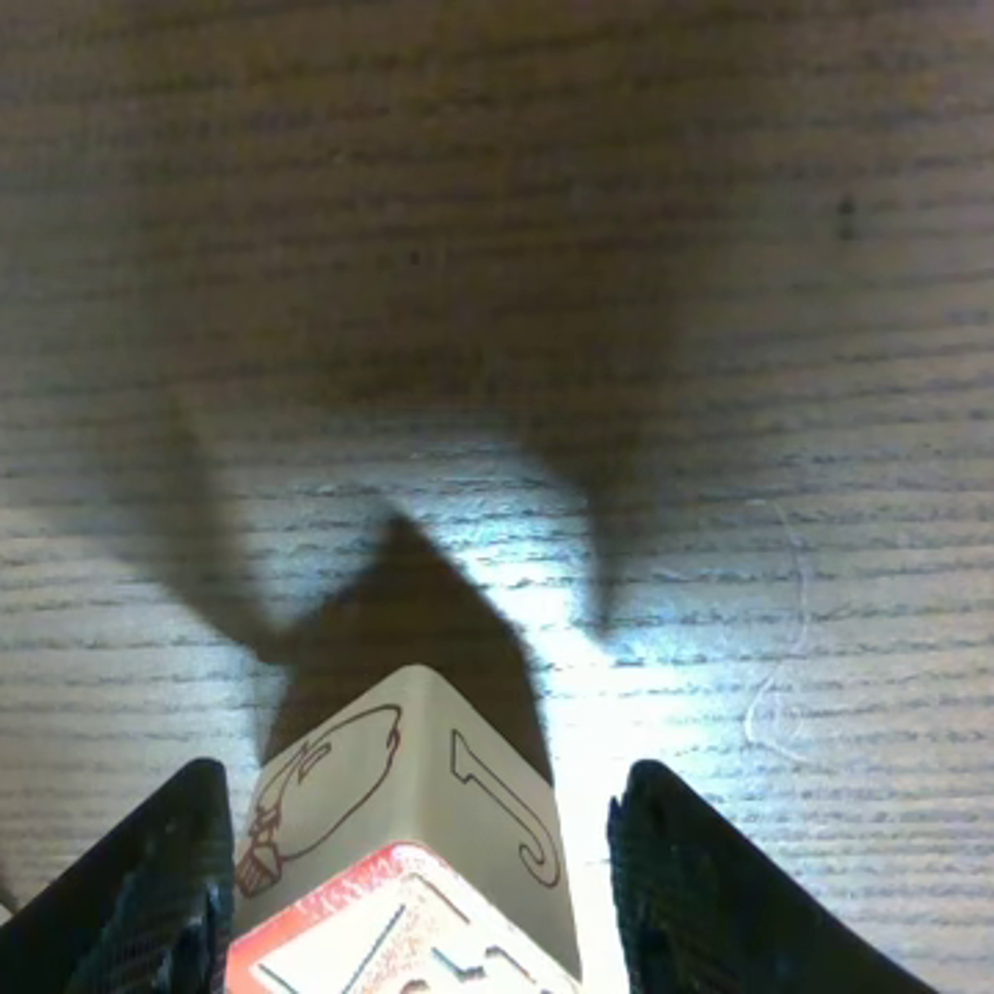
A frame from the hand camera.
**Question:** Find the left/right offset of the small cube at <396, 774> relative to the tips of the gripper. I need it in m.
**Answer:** 0.001 metres left

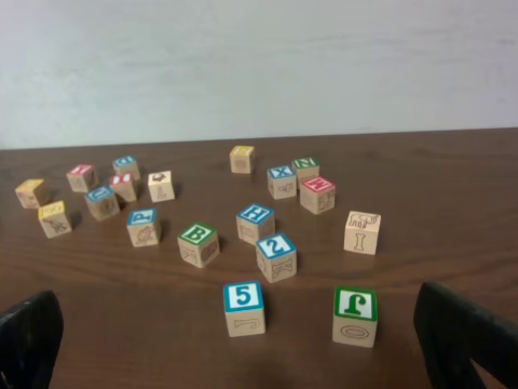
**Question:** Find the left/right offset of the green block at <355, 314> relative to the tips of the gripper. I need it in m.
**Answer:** 0.089 metres right

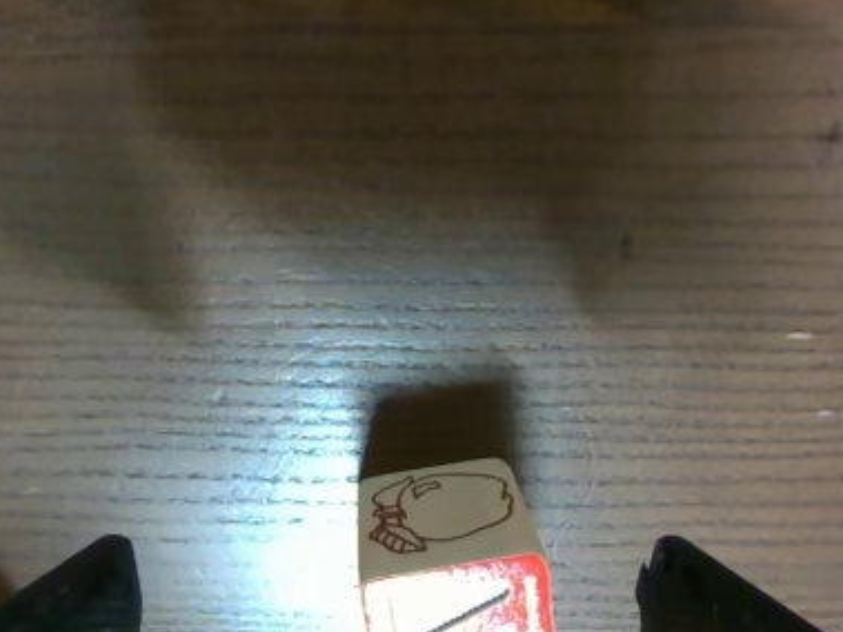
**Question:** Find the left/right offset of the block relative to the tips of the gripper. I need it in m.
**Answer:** 0.011 metres right

